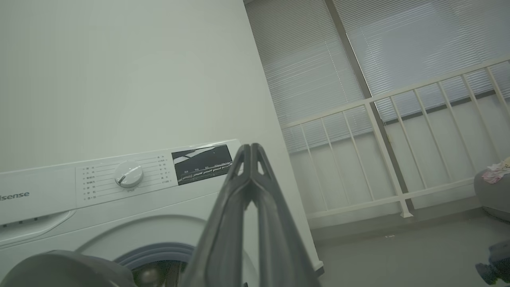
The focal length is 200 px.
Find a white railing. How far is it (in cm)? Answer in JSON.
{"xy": [398, 119], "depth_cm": 146.6}
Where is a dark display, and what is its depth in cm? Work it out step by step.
Position in the image: (202, 162)
Edges: (199, 148), (206, 178)
Size in pixels = √((206 − 199)² + (178 − 148)²) = 31 px
True size ≈ 8.1 cm
Distance = focal length × true size / size in pixels = 200 × 8.1 / 31 = 52.3 cm
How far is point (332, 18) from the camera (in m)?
1.552
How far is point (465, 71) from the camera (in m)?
1.267
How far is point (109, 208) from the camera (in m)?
0.392
